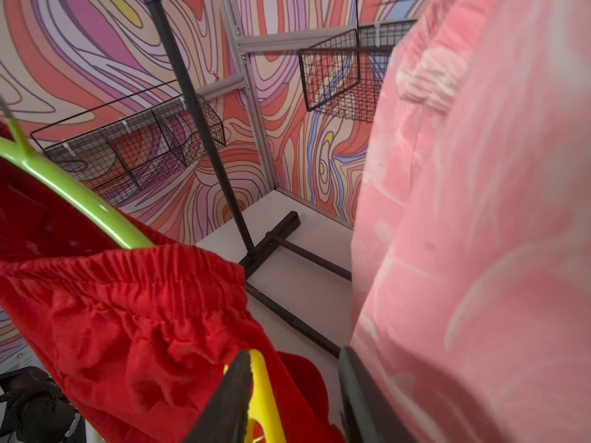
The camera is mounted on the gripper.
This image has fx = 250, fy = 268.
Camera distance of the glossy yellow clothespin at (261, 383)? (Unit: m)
0.103 meters
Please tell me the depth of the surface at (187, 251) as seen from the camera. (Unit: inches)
4.9 inches
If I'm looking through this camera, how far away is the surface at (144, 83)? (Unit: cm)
63.1 centimeters
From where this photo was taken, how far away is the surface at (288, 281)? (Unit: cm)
64.8 centimeters
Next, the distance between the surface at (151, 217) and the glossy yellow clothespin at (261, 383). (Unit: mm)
795 millimeters
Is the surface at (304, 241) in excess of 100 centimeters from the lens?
no
